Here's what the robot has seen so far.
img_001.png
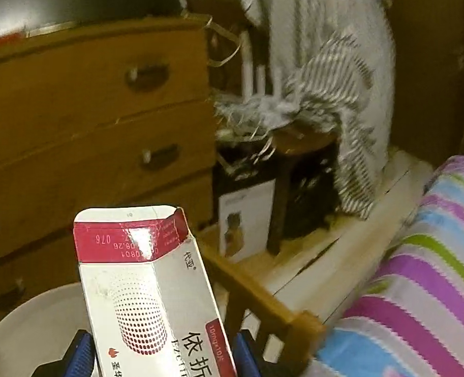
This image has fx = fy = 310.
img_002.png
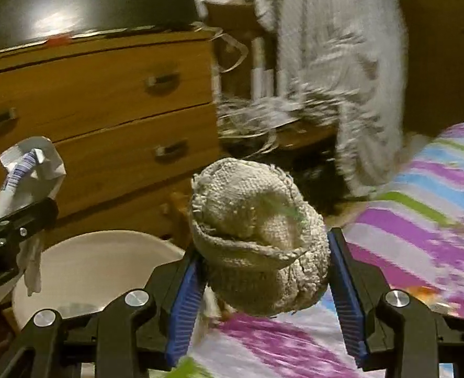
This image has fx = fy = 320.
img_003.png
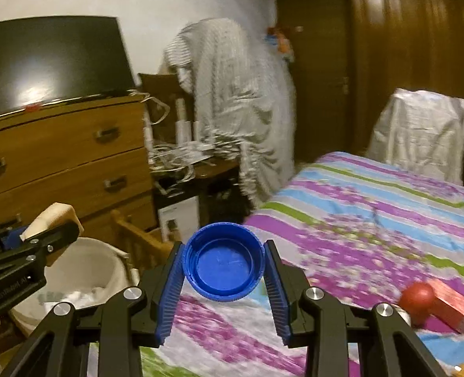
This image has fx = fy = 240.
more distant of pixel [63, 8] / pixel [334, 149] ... Pixel [334, 149]
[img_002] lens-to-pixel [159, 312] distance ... 8 cm
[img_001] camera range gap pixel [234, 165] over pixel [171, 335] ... 85 cm
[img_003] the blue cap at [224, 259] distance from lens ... 11 cm
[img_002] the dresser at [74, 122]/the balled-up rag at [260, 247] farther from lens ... The dresser
